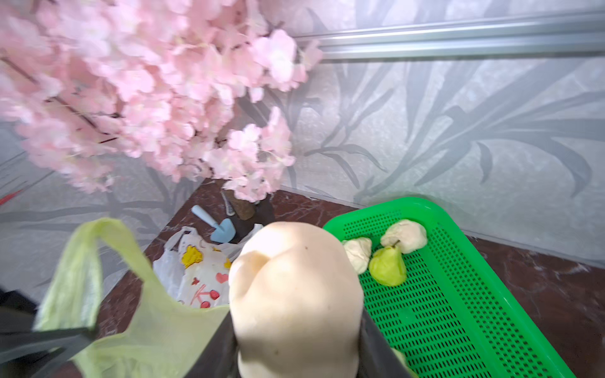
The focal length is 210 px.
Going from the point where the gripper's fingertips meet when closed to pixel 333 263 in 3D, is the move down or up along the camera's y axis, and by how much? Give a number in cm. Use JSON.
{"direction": "up", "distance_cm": 2.4}

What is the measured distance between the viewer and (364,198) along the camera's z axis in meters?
0.599

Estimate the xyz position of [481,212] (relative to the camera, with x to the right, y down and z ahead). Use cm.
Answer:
(41.1, 4.6, 46.7)

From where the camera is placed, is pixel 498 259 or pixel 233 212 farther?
pixel 233 212

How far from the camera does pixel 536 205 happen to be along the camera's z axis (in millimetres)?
408

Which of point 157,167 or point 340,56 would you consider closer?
point 340,56

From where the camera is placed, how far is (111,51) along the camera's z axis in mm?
214

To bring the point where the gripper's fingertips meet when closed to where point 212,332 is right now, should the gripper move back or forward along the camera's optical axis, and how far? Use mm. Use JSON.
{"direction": "forward", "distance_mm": 164}

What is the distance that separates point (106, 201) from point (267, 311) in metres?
0.745

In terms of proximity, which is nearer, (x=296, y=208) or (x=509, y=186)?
(x=509, y=186)

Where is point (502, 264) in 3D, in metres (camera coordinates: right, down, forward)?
(0.430, 0.143, 0.439)

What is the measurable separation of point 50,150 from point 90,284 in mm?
250

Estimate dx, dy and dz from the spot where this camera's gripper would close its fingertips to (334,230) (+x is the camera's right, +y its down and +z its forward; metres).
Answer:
(0.085, 0.032, 0.375)

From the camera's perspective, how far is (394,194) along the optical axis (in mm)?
542

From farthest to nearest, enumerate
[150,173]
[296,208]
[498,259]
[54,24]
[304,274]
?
[150,173], [296,208], [498,259], [54,24], [304,274]

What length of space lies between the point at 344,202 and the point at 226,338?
56.9 cm

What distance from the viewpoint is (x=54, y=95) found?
0.260 meters

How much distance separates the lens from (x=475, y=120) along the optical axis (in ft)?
1.166

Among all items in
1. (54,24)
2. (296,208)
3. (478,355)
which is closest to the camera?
(54,24)

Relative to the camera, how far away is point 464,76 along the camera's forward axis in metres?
0.321

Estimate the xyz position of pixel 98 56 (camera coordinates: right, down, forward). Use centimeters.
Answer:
(-19.7, -12.5, 21.3)

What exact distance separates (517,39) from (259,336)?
385 millimetres

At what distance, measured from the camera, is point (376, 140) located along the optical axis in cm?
46.1

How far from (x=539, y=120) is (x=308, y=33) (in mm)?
381

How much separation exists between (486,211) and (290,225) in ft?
1.820

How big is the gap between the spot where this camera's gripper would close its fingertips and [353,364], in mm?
29

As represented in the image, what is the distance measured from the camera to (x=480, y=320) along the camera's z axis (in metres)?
0.370
